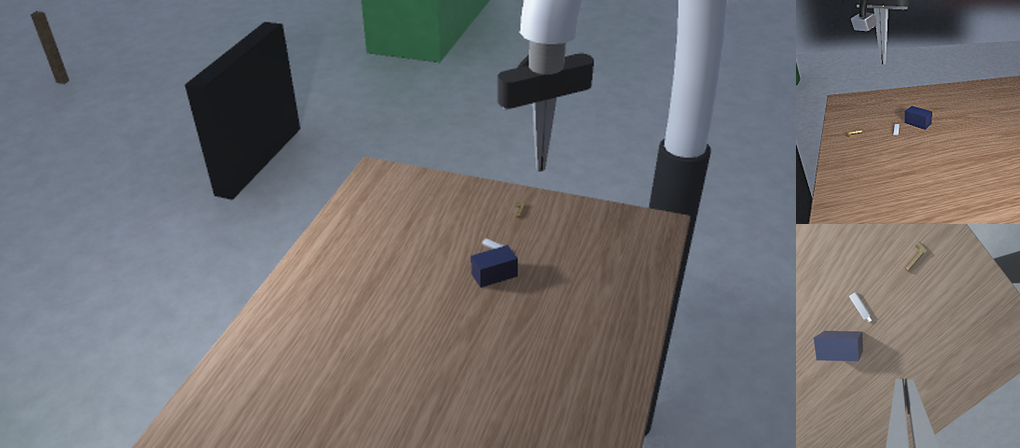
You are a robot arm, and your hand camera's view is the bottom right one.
* **Euclidean distance to the block from fingertips:** 0.146 meters
* **the hex key left-right relation to gripper:** right
* **TCP to the plug along tool axis:** 0.148 meters
* **the plug L/R of the gripper:** left
* **the hex key camera range:** 0.214 meters
* **the plug vertical offset from gripper line, end-effector frame:** up: 0.031 meters
